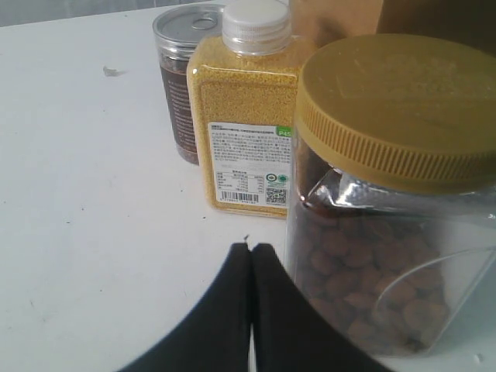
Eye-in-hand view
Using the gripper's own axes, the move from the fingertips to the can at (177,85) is 5.6 centimetres to the left, 2.8 centimetres up and 20.2 centimetres forward.
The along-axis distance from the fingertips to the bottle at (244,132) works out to 13.7 centimetres.
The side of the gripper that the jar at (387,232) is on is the right.
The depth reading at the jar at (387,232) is 15.3 centimetres.
